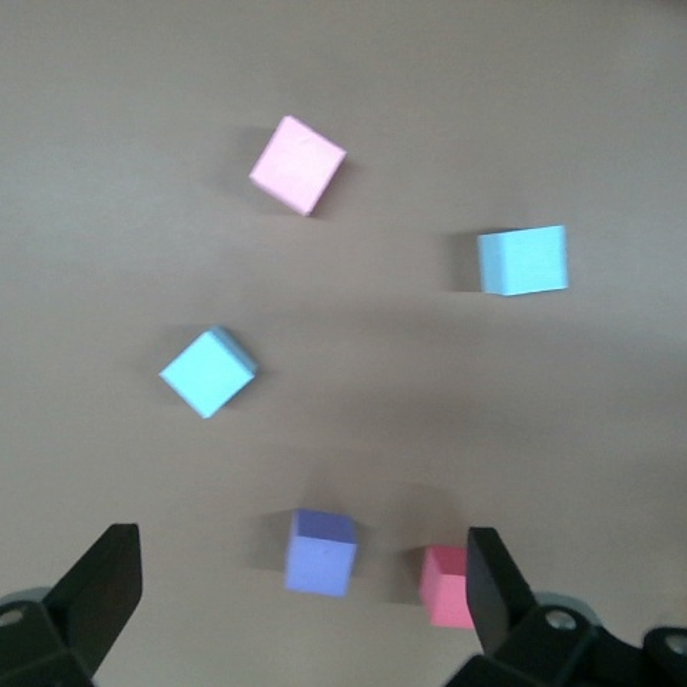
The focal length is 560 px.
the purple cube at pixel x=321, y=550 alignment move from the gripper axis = Left 0.007 m, down 0.172 m.
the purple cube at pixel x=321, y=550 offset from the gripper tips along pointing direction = 0.376 m.
